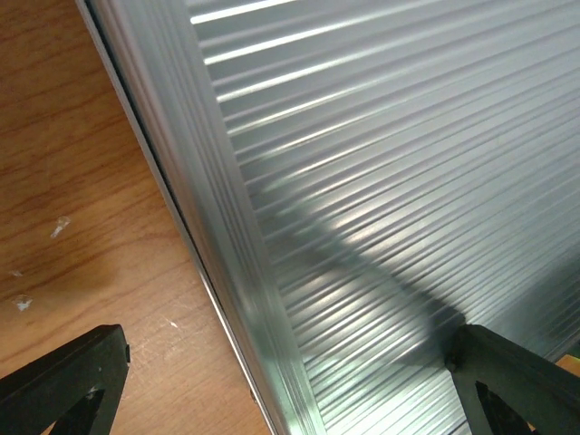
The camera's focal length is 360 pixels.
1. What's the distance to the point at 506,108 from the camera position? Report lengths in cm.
8.0 cm
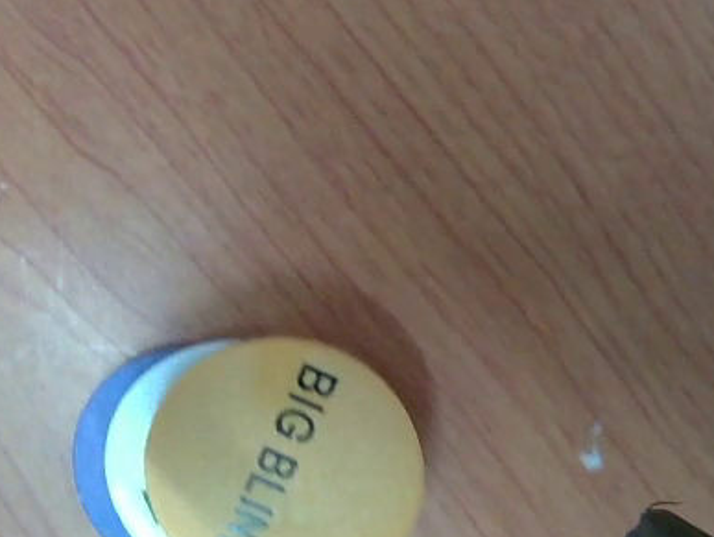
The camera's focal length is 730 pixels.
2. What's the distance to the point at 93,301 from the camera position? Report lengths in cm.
12.7 cm
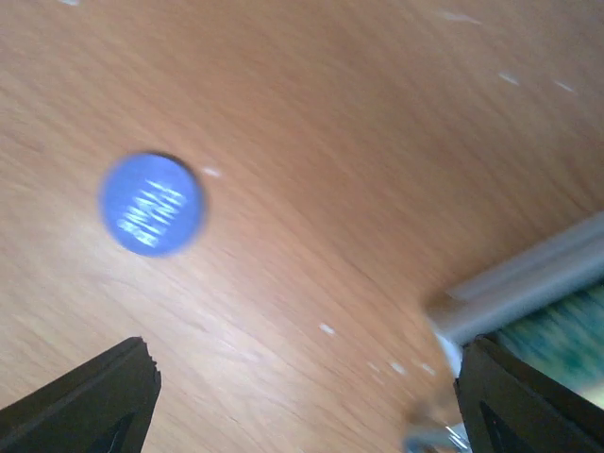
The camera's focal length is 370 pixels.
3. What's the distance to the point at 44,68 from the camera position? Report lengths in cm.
16.0 cm
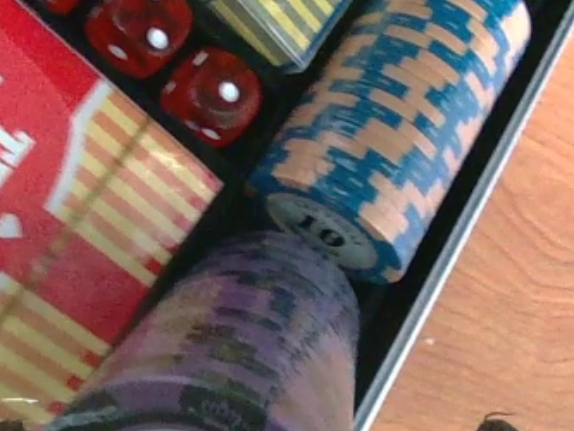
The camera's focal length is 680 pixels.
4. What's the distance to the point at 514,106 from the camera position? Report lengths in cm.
18.0 cm
